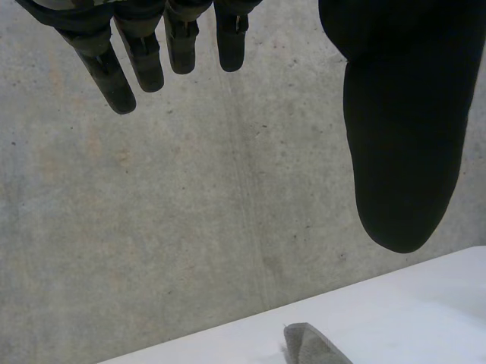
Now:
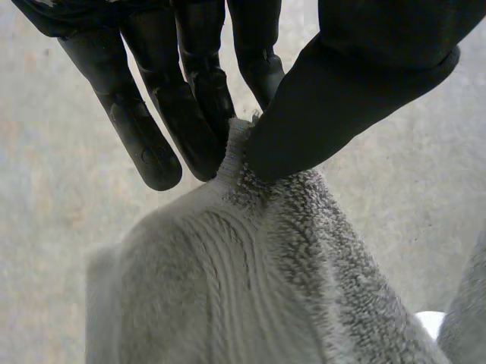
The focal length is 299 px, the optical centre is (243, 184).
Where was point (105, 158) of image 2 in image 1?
[143, 101]
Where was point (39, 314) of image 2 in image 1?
[101, 245]
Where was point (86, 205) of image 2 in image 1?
[131, 147]
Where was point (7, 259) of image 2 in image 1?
[69, 198]
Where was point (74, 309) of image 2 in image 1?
[130, 241]
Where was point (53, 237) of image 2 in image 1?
[105, 177]
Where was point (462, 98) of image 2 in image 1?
out of view
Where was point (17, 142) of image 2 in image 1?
[65, 91]
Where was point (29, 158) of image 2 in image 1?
[77, 106]
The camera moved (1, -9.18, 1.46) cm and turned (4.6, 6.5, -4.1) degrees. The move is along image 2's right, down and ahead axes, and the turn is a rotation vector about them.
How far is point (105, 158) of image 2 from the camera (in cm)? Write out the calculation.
Same point in image 1: (143, 101)
Lens distortion: small
Without the rotation = (143, 101) rotated by (-4.6, -6.5, 4.1) degrees = (112, 115)
Disparity in y = 115 - 158 = -43 px
Pixels from centre = 115 - 184 = -69 px
Depth = (focal length × move down - pixels from centre × move ahead) / disparity = (299 × (-9.18) - (-69) × 1.46) / (-43) = (-2744.82 - (-100.74)) / (-43) = -2644.08 / (-43) = 61.5 cm
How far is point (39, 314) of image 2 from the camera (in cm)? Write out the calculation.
Same point in image 1: (101, 245)
Lens distortion: small
Without the rotation = (101, 245) rotated by (-4.6, -6.5, 4.1) degrees = (48, 263)
Disparity in y = 263 - 314 = -51 px
Pixels from centre = 263 - 184 = 79 px
Depth = (focal length × move down - pixels from centre × move ahead) / disparity = (299 × (-9.18) - 79 × 1.46) / (-51) = (-2744.82 - 115.34) / (-51) = -2860.16 / (-51) = 56.1 cm
